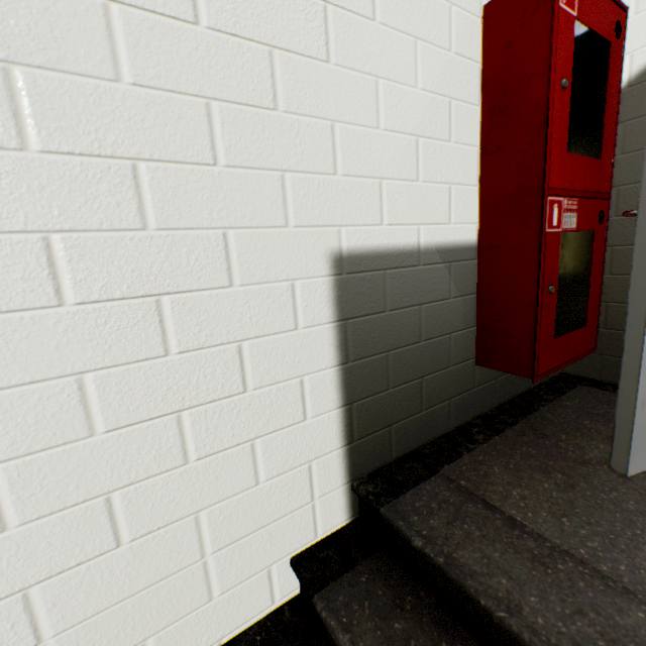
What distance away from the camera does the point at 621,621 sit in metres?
0.77

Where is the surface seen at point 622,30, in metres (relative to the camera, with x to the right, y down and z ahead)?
(1.35, -1.32, 1.46)

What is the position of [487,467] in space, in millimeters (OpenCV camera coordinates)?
(681, 601, 1341)

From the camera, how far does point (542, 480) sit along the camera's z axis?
4.08 ft

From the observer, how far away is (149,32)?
775 mm

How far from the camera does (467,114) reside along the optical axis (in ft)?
4.61

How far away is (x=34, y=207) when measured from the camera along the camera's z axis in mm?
707

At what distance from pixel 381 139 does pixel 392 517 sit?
1348 mm

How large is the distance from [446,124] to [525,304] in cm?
84

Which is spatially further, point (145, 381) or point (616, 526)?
point (616, 526)

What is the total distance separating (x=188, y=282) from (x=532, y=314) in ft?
4.53

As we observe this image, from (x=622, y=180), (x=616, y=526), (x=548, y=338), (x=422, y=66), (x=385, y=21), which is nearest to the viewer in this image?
(x=616, y=526)

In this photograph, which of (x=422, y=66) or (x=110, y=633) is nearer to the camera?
(x=110, y=633)

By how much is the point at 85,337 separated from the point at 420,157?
1293 mm

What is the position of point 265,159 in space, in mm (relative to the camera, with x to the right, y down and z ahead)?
(-170, -486, 962)

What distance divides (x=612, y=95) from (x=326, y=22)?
1406 millimetres

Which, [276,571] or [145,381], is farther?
[276,571]

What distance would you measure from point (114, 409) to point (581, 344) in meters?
2.05

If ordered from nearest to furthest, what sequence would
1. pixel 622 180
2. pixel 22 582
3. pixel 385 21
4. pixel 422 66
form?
1. pixel 22 582
2. pixel 385 21
3. pixel 422 66
4. pixel 622 180

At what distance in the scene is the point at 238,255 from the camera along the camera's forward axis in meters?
0.96

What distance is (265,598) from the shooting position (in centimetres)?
117

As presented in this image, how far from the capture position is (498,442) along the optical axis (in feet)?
4.94

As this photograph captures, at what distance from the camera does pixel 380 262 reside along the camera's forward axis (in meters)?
1.25
